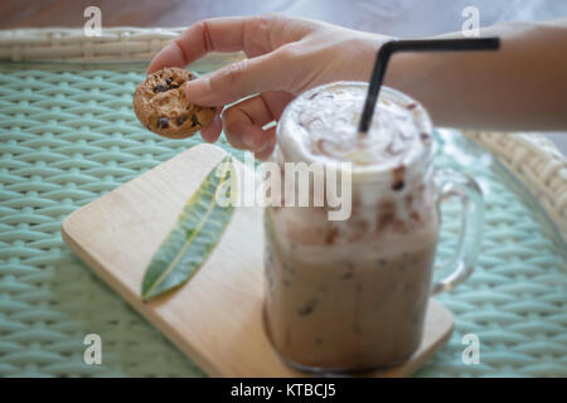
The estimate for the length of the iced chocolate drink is 4.9 inches.
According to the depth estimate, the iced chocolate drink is 14.4 inches from the camera.
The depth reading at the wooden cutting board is 17.8 inches.
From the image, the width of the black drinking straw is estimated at 0.2 inches.
